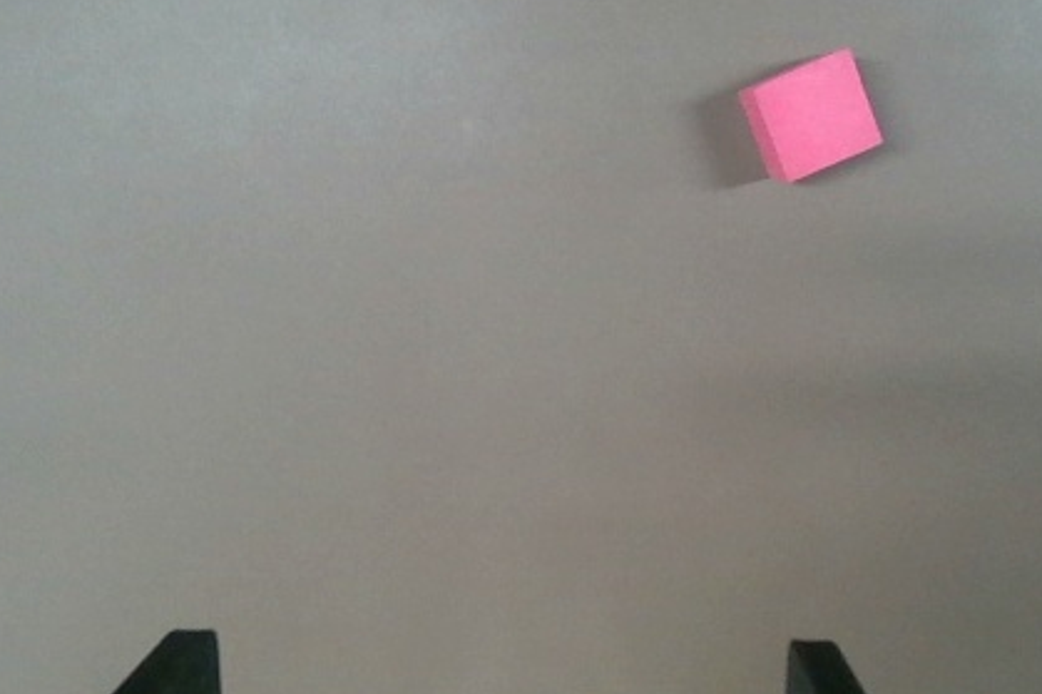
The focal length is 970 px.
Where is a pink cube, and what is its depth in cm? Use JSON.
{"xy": [814, 120], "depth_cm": 56.3}
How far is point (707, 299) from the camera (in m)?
0.642
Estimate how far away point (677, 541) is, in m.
0.678
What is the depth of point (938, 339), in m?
0.641
